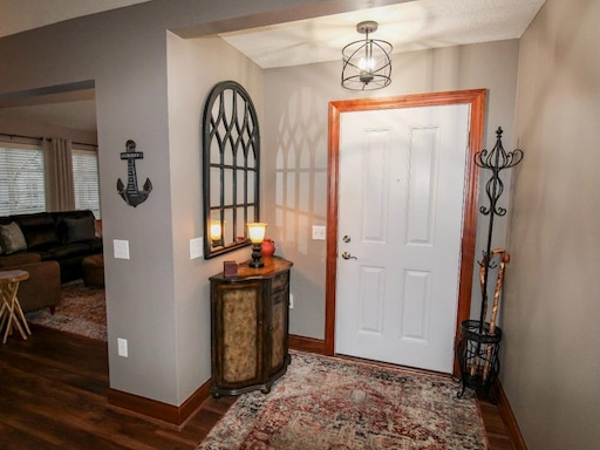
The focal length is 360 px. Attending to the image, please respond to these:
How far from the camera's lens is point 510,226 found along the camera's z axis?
2612 mm

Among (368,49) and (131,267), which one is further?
(368,49)

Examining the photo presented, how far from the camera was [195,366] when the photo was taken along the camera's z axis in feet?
7.87

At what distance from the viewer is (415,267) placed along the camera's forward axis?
2931 mm

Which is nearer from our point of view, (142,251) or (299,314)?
(142,251)

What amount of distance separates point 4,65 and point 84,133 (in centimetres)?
464

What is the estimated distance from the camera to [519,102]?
2.53m

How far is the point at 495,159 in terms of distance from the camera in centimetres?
265

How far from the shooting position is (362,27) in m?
2.35

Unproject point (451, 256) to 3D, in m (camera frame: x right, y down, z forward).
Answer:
(1.17, 0.24, 2.84)

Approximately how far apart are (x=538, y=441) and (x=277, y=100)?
2.90 meters

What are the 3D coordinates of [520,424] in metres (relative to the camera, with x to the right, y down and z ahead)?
(1.26, 1.14, 2.09)

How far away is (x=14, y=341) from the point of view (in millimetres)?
3338

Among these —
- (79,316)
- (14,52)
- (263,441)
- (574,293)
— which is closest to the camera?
(574,293)

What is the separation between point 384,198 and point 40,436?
2831 mm

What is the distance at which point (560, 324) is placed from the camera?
5.50ft

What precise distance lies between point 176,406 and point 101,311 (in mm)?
2488

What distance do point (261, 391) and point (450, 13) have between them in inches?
108

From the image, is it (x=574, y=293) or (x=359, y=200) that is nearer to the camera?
(x=574, y=293)

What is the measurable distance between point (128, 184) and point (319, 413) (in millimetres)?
1908

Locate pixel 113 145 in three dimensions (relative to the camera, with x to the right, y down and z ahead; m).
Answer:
(-1.18, -0.50, 2.22)

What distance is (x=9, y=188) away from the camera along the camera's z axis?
553cm

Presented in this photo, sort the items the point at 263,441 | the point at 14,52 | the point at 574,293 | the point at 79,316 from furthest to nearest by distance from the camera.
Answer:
the point at 79,316 > the point at 14,52 > the point at 263,441 > the point at 574,293
